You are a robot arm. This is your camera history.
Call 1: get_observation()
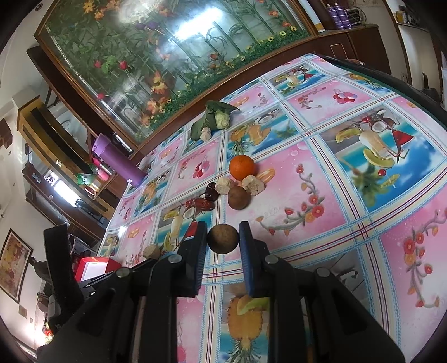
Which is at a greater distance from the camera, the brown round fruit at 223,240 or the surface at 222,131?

the surface at 222,131

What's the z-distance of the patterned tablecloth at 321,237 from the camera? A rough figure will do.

approx. 119 mm

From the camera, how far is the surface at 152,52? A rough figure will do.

approx. 925 mm

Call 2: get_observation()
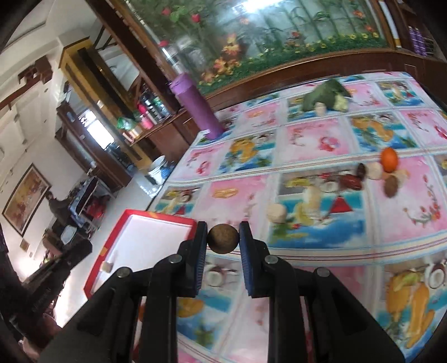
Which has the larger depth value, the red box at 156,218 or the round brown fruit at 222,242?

the red box

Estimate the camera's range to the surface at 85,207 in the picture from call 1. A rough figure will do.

approx. 3309 mm

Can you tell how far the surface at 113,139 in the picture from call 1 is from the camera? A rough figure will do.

approx. 1420 mm

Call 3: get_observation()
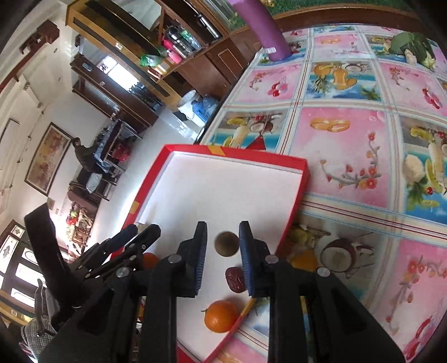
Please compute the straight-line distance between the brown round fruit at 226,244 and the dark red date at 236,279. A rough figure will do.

approx. 57 mm

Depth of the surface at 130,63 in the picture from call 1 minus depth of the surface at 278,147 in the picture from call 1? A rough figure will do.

approx. 736 mm

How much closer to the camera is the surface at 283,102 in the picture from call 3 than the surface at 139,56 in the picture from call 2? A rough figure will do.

901 mm

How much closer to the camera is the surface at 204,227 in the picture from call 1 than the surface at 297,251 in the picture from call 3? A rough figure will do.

26 mm

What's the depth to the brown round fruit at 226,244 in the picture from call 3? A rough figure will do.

approx. 113 mm

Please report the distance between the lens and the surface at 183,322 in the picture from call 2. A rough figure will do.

approx. 168 mm

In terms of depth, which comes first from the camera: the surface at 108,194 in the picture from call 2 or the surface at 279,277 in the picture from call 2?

the surface at 279,277 in the picture from call 2

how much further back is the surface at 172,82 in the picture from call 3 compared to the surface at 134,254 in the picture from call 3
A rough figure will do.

approx. 1572 mm

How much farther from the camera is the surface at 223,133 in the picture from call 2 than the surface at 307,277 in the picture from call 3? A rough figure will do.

440 mm

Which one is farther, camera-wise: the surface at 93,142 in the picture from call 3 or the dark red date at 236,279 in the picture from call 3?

the surface at 93,142 in the picture from call 3

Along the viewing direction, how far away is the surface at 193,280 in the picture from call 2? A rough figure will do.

approx. 70 mm

